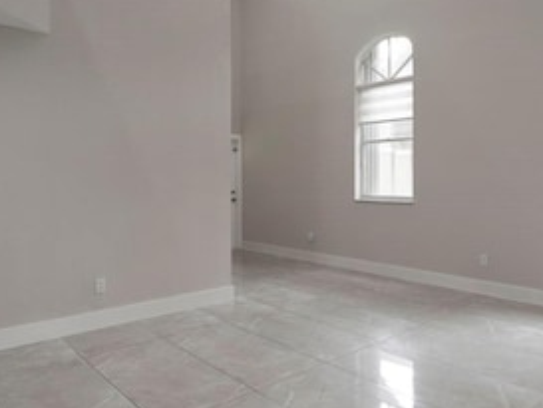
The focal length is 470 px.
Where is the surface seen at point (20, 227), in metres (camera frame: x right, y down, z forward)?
(-1.98, 0.18, 3.74)

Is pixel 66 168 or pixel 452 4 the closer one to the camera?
pixel 66 168

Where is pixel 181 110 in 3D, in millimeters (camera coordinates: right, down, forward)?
(-881, -938, 4591)

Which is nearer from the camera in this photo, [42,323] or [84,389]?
[84,389]

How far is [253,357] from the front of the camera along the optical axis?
345cm

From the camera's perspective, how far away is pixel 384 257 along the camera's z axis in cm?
634

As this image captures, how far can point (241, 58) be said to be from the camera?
8.74m

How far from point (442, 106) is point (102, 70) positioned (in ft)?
12.7

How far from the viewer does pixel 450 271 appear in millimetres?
5603

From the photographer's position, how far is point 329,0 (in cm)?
700

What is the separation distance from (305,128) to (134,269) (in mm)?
4074

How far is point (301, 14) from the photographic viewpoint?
24.5 ft

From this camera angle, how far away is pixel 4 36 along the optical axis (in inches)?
142

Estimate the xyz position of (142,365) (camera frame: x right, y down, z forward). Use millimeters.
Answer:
(-902, 1118, 3327)

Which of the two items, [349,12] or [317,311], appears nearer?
[317,311]

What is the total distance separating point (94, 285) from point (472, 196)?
4158 millimetres

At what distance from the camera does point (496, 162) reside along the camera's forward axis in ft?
16.9

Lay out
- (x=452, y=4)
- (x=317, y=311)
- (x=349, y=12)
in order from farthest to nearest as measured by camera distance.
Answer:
(x=349, y=12) > (x=452, y=4) > (x=317, y=311)

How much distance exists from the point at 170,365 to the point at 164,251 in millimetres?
1418

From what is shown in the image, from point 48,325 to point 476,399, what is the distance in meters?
3.20

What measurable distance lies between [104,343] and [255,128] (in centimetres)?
544

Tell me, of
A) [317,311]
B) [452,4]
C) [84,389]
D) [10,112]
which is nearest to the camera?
[84,389]

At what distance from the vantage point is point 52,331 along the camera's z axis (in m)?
3.87
